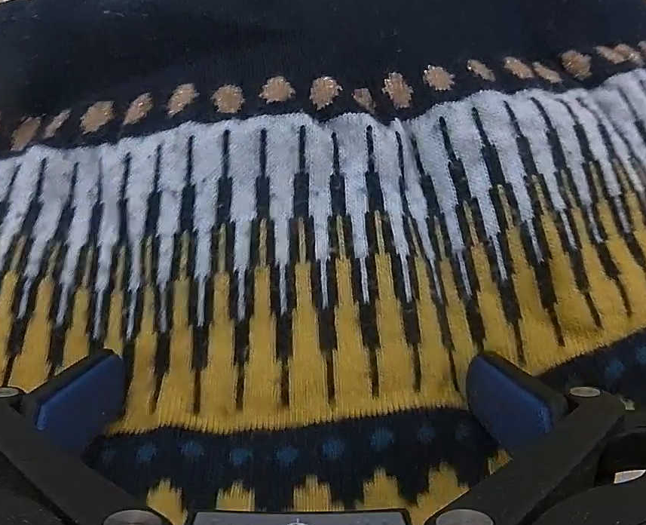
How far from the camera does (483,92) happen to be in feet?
0.58

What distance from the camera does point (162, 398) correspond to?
0.423ft

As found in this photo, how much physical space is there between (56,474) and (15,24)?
17.2 cm

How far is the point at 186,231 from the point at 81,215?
33mm

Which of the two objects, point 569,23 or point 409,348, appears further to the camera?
point 569,23

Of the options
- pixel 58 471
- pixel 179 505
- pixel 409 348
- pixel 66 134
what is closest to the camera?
pixel 58 471

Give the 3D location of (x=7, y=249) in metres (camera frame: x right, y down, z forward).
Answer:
(-0.092, -0.003, 0.147)

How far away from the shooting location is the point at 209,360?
0.13 m

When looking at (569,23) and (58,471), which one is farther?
(569,23)

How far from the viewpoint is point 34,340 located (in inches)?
5.29

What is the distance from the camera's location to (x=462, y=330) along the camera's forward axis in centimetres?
14.0

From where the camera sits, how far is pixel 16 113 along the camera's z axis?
16.7cm

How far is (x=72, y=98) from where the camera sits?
6.86 inches

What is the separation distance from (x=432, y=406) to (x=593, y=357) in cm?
4.6

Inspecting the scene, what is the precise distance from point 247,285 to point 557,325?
0.269 feet

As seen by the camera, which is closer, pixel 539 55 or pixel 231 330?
pixel 231 330

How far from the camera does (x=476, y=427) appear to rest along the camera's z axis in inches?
5.03

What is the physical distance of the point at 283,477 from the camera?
121 mm

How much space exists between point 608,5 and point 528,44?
48mm

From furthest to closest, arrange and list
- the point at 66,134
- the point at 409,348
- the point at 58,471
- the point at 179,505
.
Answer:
the point at 66,134, the point at 409,348, the point at 179,505, the point at 58,471

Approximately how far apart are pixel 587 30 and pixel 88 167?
0.624 feet

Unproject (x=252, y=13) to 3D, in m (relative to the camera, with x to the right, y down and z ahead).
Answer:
(-0.025, -0.091, 0.192)

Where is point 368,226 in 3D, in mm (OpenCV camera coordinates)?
(12, -10, 153)
